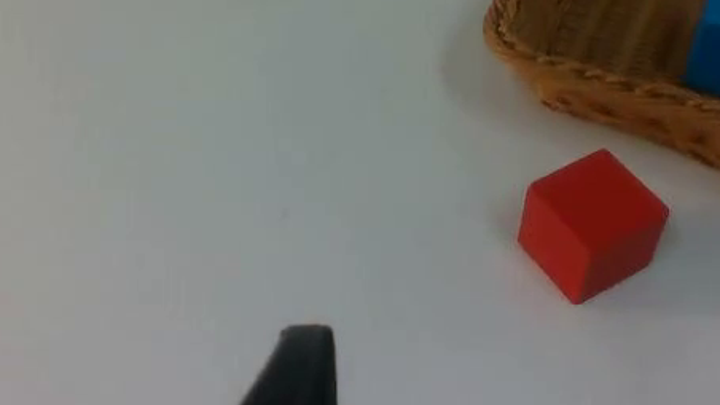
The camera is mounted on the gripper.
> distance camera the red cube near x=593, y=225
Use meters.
0.46 m
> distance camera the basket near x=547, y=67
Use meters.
0.53 m
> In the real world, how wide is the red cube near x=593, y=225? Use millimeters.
66 mm
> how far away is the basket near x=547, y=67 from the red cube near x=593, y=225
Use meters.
0.10 m
